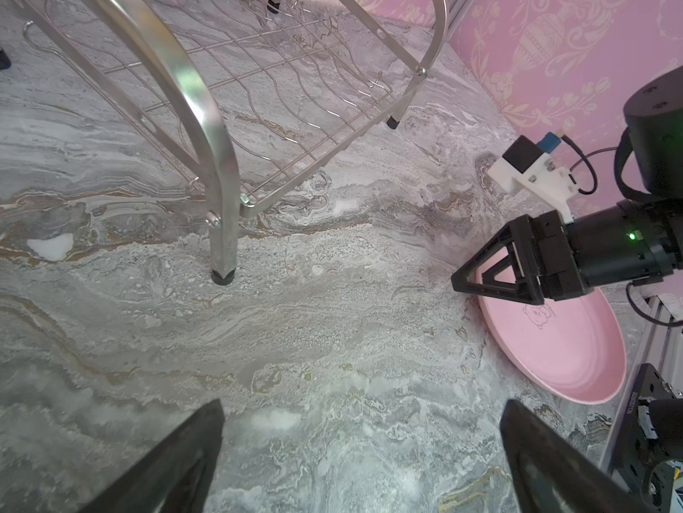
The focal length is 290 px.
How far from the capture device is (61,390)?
0.173 meters

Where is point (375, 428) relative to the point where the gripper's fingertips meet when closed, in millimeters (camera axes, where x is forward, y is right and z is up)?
(131, 22, -77)

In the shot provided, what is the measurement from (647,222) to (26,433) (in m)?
0.398

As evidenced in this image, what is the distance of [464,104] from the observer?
1.772 feet

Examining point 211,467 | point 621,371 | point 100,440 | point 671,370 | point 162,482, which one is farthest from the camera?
point 671,370

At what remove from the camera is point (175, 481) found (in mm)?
74

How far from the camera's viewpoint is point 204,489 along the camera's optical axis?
86 mm

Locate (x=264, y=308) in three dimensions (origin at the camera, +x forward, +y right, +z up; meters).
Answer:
(0.234, -0.060, -0.038)

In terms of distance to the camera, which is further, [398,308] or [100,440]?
[398,308]

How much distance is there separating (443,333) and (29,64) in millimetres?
417

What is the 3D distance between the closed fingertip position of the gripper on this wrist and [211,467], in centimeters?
4.7

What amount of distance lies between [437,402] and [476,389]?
0.051 meters

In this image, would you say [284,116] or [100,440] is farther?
[284,116]

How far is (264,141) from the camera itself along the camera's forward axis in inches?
12.06

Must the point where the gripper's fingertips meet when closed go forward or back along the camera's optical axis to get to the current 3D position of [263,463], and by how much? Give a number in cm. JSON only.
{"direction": "forward", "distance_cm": 9.7}

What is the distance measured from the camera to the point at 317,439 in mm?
208

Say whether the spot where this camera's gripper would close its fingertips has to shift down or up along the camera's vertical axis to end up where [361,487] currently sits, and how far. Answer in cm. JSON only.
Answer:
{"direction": "down", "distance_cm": 10.4}

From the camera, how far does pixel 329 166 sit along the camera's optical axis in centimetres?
32.8

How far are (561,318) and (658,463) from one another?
0.584ft

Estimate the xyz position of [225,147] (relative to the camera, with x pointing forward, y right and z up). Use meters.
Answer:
(0.127, -0.049, 0.044)

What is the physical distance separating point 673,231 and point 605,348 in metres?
0.229

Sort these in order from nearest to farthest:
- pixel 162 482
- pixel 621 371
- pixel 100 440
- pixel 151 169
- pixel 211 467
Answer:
1. pixel 162 482
2. pixel 211 467
3. pixel 100 440
4. pixel 151 169
5. pixel 621 371

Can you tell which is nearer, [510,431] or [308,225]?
[510,431]

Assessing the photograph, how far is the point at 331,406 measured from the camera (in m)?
0.221

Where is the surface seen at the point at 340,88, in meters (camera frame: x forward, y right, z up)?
(0.400, 0.001, 0.221)

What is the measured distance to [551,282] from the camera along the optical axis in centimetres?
21.7

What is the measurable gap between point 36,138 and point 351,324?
10.60 inches
